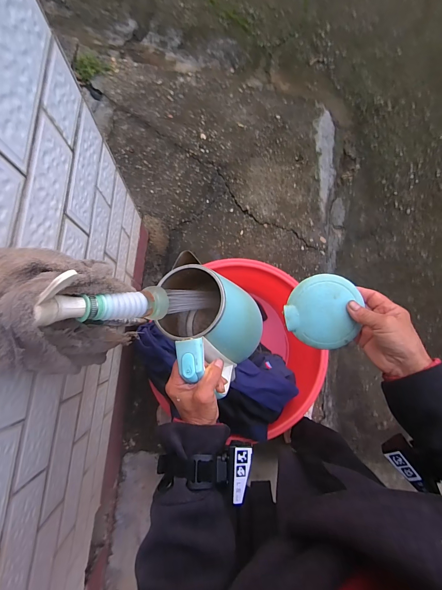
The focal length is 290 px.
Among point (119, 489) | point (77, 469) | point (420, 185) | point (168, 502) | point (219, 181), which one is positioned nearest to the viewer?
point (168, 502)

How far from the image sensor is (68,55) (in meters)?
1.058

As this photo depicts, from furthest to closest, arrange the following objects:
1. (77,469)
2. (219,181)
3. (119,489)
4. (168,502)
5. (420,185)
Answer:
(420,185), (219,181), (119,489), (77,469), (168,502)

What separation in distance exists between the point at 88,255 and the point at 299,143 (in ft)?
3.700

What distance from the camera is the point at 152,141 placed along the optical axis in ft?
4.041

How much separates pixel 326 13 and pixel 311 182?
0.995m

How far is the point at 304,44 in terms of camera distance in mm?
1444

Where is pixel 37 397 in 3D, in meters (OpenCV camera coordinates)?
(-0.268, 0.150, 0.427)

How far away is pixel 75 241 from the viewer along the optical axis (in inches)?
19.48

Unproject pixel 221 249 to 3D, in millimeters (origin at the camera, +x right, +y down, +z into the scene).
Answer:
(1, -183, 1182)

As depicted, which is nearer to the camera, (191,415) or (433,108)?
(191,415)

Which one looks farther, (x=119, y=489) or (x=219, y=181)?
(x=219, y=181)

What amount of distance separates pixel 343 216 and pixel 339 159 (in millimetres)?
305

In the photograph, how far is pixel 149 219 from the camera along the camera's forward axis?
1152 mm

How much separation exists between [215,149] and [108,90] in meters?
0.534

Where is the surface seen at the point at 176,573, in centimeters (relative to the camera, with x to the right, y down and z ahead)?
(-4.3, 27.3, 28.6)

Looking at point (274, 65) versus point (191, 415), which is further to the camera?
point (274, 65)

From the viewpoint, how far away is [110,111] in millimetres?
1252

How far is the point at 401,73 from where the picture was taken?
1.426 meters

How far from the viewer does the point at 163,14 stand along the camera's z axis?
1431 millimetres

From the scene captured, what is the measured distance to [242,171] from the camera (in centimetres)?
123.7

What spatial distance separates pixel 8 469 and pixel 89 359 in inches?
6.39

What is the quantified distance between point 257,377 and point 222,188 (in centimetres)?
77.3
